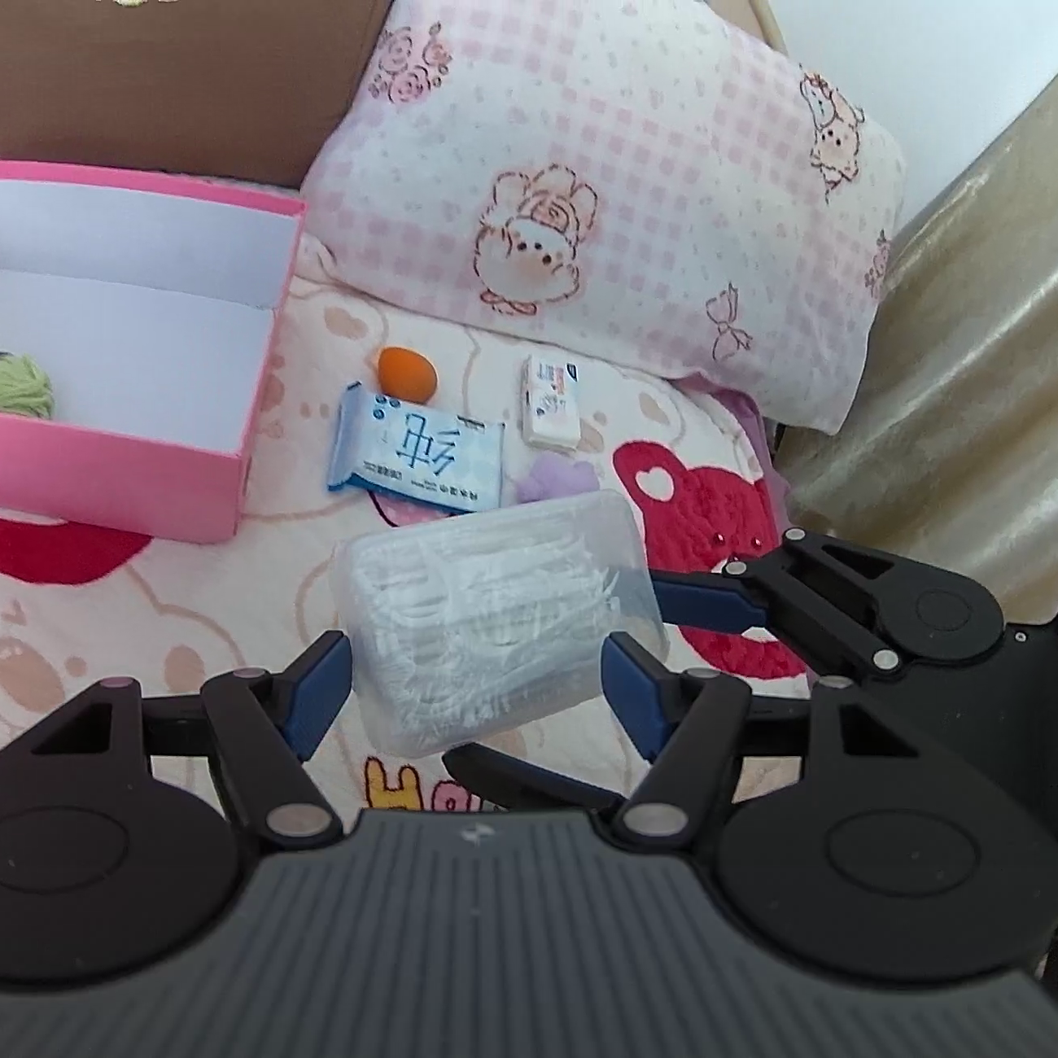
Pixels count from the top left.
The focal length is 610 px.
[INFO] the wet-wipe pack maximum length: 0.120m
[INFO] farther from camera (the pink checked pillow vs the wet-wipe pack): The pink checked pillow
